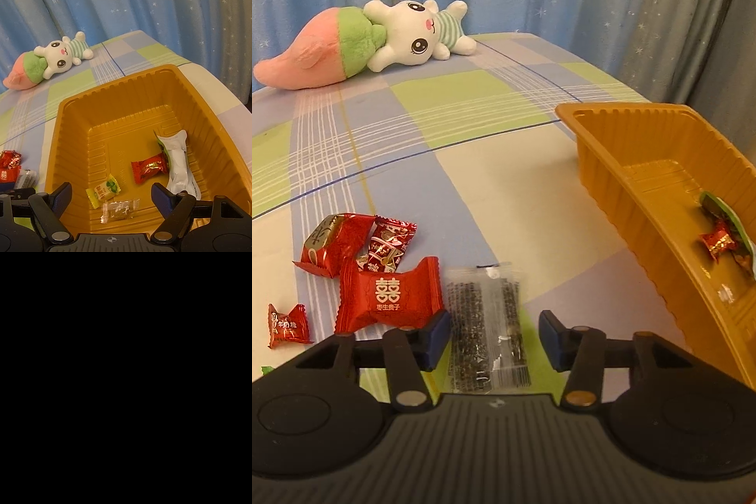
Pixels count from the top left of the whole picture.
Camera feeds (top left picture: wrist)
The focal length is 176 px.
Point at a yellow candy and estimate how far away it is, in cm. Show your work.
Position in the image: (106, 190)
Opposite edges: (89, 200), (117, 182)
Apparent size = √((117 - 89)² + (200 - 182)²) = 33 px
Actual size ≈ 4.4 cm
Distance = focal length × actual size / apparent size = 176 × 4.4 / 33 = 23.5 cm
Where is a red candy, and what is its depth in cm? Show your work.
Position in the image: (148, 168)
Opposite edges: (133, 174), (167, 162)
Apparent size = √((167 - 133)² + (174 - 162)²) = 36 px
Actual size ≈ 4.7 cm
Distance = focal length × actual size / apparent size = 176 × 4.7 / 36 = 23.0 cm
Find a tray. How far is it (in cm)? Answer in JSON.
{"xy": [58, 145], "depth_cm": 23.8}
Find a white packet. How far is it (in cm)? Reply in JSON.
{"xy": [179, 162], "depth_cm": 19.9}
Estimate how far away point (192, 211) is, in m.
0.077
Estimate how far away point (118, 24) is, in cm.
63.5
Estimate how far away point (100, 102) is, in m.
0.299
